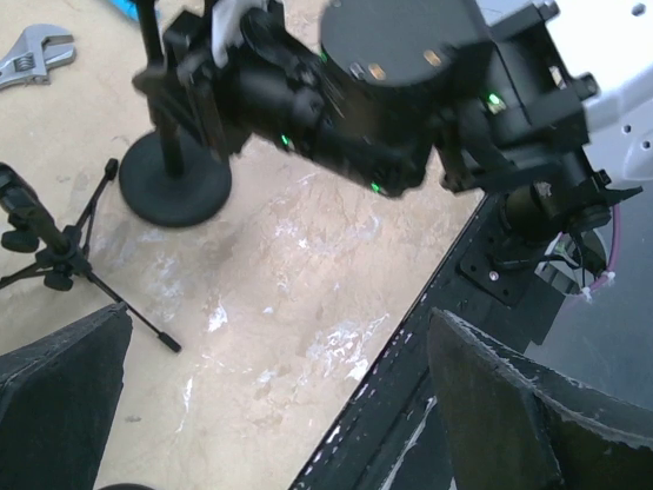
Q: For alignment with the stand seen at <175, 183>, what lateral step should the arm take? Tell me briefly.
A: 4.6 inches to the left, approximately.
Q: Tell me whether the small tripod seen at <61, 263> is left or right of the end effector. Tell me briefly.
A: Left.
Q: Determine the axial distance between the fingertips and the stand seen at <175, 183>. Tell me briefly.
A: 11.2 inches along the approach axis.
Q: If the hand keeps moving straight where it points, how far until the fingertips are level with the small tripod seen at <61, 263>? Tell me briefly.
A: Roughly 6.7 inches ahead of the tips.
